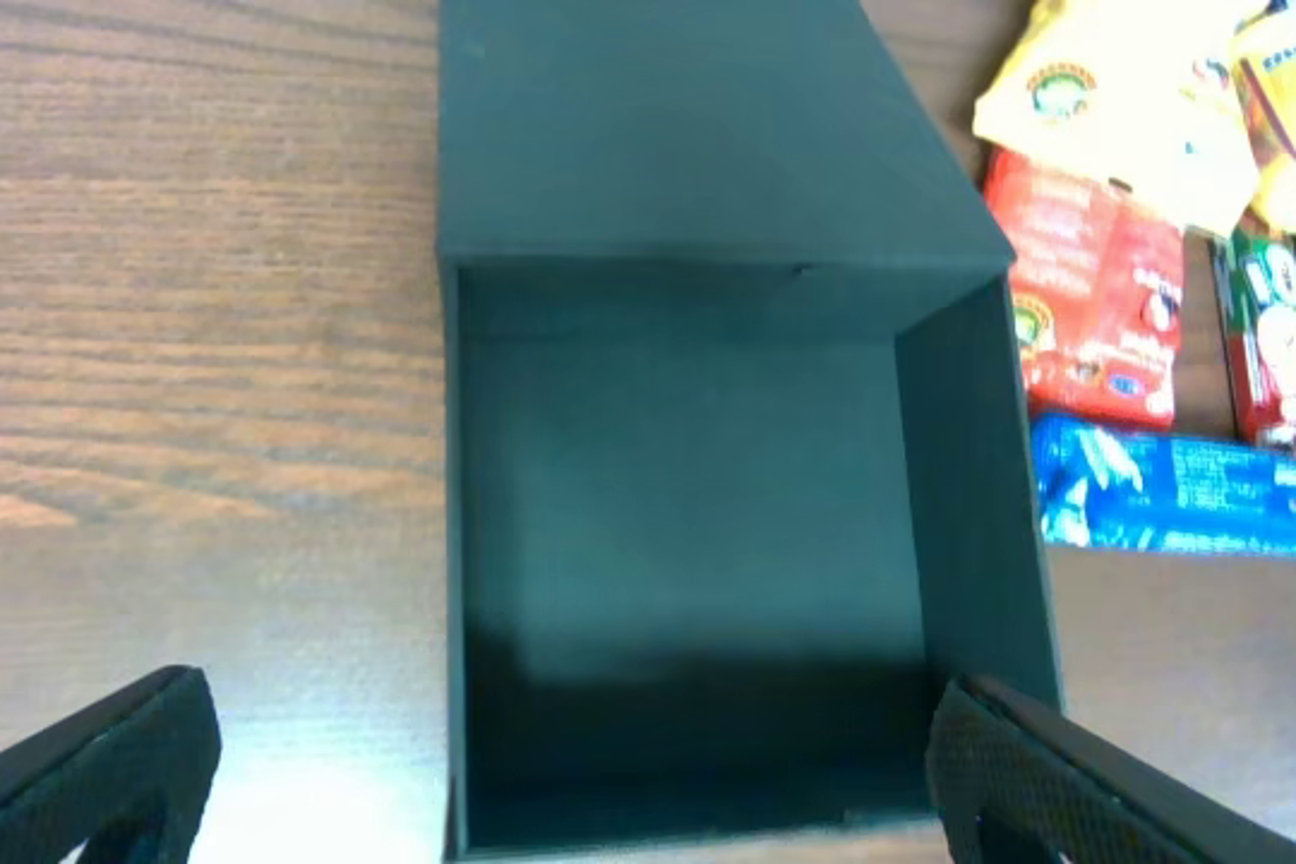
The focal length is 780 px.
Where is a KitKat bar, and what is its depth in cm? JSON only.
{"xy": [1268, 344], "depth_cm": 34.7}
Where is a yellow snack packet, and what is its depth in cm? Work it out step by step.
Location: (1107, 99)
Edges: (978, 108), (1241, 118)
Span in pixels = √((1241 − 978)² + (118 − 108)²) = 263 px
Physical span ≈ 10.5 cm
Distance = focal length × physical span ÷ span in pixels = 780 × 10.5 ÷ 263 = 31.1 cm
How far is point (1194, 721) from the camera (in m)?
0.334
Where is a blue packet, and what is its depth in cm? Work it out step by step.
Location: (1141, 490)
Edges: (1176, 550), (1184, 438)
Span in pixels = √((1184 − 1176)² + (550 − 438)²) = 112 px
Physical span ≈ 4.8 cm
Distance = focal length × physical span ÷ span in pixels = 780 × 4.8 ÷ 112 = 33.4 cm
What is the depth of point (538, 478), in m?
0.316
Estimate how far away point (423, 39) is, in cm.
34.4
